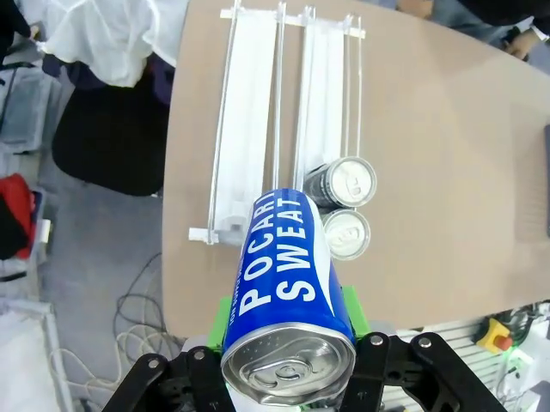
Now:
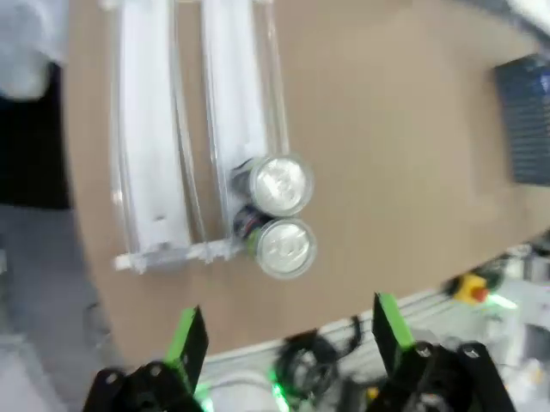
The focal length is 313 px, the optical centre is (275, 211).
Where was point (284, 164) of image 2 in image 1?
[356, 166]
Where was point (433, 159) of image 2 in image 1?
[478, 201]
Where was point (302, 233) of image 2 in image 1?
[361, 224]
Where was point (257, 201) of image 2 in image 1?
[330, 190]
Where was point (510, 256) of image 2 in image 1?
[537, 314]
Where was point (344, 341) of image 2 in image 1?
hidden
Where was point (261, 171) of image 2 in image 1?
[337, 168]
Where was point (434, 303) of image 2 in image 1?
[460, 346]
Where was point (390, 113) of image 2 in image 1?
[446, 154]
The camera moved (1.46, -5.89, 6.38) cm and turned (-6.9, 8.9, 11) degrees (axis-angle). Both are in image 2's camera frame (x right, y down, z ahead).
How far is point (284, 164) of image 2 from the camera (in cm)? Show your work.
Match in image 1: (356, 166)
Lens distortion: small
With the camera's turn undone = (356, 166) rotated by (6.9, -8.9, -11) degrees = (294, 118)
Disparity in y = 118 - 164 = -46 px
Pixels from centre = 118 - 211 = -93 px
Depth = (focal length * move down - pixels from centre * move ahead) / disparity = (313 * (-5.89) - (-93) * 6.38) / (-46) = (-1843.57 - (-593.34)) / (-46) = -1250.23 / (-46) = 27.2 cm
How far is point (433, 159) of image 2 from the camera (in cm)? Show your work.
Match in image 1: (478, 201)
Lens distortion: too large to triangulate
Depth by eye ~ 49.8 cm
